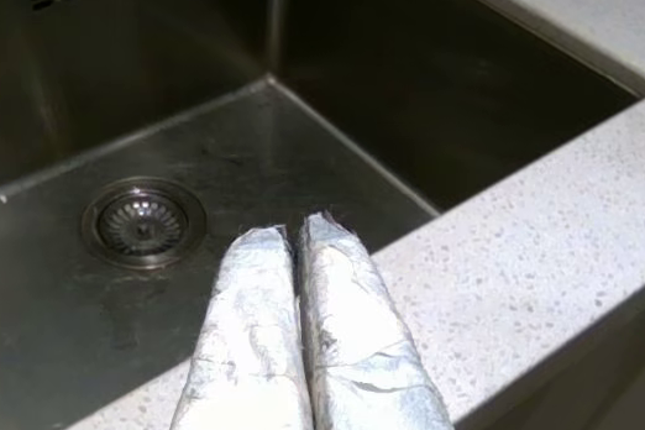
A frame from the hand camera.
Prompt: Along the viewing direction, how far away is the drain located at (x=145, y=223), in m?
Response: about 0.747 meters

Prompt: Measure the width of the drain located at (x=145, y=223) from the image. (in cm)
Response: about 11.3 centimeters

